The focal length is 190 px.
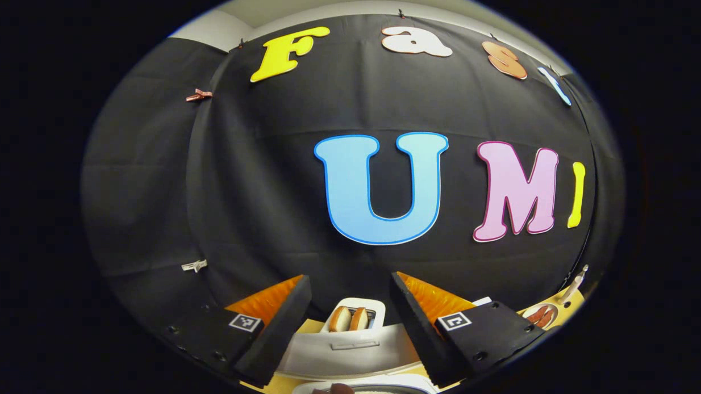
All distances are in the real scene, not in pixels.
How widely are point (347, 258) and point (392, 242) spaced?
0.414ft

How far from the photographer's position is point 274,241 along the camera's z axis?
0.47m

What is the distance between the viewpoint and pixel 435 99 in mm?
368

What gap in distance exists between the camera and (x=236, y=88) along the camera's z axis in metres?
0.45

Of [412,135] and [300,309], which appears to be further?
[412,135]

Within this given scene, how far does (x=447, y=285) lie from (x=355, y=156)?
1.545ft

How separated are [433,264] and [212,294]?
0.81 meters

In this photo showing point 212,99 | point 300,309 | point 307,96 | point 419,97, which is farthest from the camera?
point 212,99

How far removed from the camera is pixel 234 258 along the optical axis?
499mm

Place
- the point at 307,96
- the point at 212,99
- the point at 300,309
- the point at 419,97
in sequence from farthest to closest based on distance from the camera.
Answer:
the point at 212,99, the point at 307,96, the point at 419,97, the point at 300,309

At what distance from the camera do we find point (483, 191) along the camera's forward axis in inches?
14.63

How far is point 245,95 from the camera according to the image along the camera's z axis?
44.5cm

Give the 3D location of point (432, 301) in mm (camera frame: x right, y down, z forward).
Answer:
(54, 78, 92)

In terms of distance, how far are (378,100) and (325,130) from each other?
0.528 feet

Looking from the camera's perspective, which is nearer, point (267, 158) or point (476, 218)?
point (476, 218)

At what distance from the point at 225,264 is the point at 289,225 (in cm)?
34.5

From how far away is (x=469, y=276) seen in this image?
387 millimetres

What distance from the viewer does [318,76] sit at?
405mm

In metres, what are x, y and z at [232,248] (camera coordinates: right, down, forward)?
(-0.397, 0.199, 0.497)

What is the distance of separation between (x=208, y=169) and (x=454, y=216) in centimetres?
76.7

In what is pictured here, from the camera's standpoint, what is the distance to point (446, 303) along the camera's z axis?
86mm

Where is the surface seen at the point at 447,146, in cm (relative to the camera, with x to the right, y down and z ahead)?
(23.4, -13.9, 37.7)

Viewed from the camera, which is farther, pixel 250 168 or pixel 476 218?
pixel 250 168
